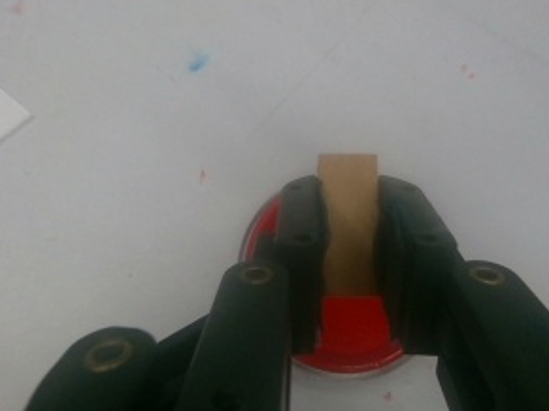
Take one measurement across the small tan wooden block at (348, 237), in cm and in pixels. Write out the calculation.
Physical size ≈ 3.4 cm
Opposite edges: (346, 154), (351, 295)
Size in pixels = √((351 − 346)² + (295 − 154)²) = 141 px
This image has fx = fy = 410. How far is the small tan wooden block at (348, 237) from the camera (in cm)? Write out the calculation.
Distance from the camera = focal length × physical size ÷ size in pixels = 410 × 3.4 ÷ 141 = 9.9 cm
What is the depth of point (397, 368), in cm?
15.8
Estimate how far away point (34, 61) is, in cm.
19.2
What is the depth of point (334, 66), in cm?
20.7
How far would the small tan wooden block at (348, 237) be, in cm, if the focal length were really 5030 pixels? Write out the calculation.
Distance from the camera = focal length × physical size ÷ size in pixels = 5030 × 3.4 ÷ 141 = 121.3 cm
